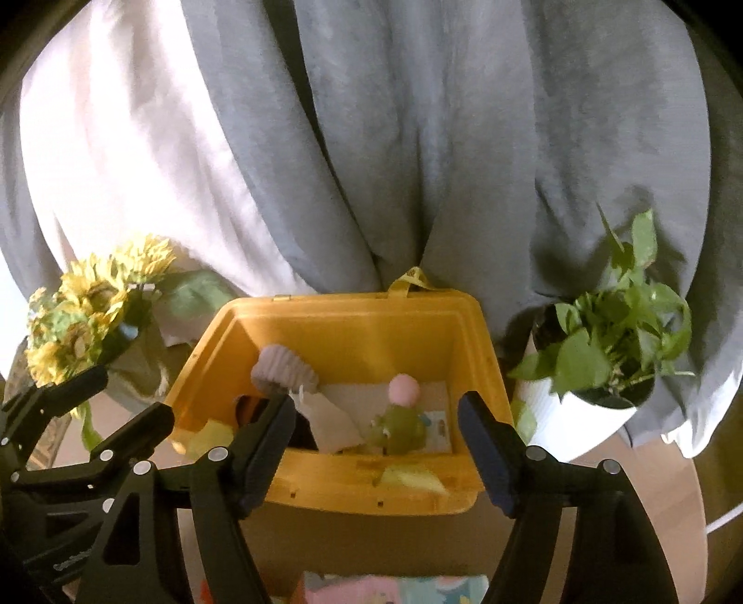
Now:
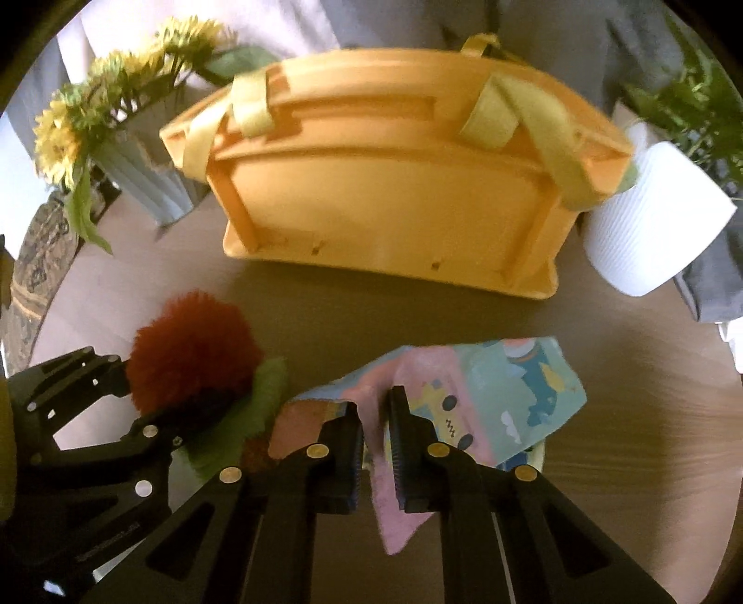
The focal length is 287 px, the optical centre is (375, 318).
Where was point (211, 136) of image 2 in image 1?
hidden
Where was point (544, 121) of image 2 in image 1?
[428, 490]
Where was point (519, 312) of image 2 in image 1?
[447, 521]
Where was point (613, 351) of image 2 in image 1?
hidden
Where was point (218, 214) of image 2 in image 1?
hidden
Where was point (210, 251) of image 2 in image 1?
hidden
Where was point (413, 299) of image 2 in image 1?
[367, 525]
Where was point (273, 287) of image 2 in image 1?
[266, 516]
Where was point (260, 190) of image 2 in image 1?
hidden
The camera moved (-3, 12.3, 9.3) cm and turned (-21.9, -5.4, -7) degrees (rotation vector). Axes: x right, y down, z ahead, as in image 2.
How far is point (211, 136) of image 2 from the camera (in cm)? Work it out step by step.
Match in image 1: hidden, so can't triangulate
Depth by eye ~ 11.8 cm
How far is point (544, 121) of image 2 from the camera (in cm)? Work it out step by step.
Match in image 1: (428, 490)
Lens distortion: too large to triangulate
Depth by eye ~ 7.8 cm
